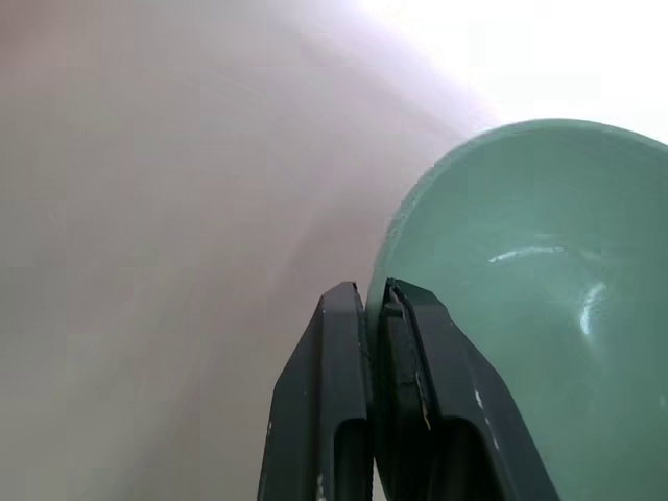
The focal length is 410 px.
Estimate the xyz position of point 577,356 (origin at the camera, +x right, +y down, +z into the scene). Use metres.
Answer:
(0.084, 0.036, 0.137)

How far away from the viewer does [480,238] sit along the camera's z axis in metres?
0.131

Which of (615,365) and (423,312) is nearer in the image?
(423,312)

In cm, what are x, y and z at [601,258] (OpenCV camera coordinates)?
(9.5, 0.3, 14.2)

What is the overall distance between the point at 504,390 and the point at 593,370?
0.317 feet

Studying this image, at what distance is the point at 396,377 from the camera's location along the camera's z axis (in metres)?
0.066

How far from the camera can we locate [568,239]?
140mm

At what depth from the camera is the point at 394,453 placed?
2.50 inches

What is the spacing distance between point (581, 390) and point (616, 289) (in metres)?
0.037

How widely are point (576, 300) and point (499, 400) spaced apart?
98 mm

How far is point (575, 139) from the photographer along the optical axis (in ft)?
0.387

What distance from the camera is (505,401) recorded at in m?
0.062

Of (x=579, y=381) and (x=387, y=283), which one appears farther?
(x=579, y=381)

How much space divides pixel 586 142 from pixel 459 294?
0.190 ft

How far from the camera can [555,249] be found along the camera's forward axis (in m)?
0.141

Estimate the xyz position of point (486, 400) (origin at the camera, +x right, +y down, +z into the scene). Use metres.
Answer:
(0.024, 0.022, 0.061)

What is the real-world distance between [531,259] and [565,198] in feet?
0.073

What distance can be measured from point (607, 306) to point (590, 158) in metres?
0.053

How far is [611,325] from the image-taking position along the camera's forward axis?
139 millimetres

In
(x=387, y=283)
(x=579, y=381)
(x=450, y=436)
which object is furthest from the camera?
(x=579, y=381)

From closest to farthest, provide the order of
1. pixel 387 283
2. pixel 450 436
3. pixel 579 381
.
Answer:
pixel 450 436
pixel 387 283
pixel 579 381

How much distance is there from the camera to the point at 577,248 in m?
0.142
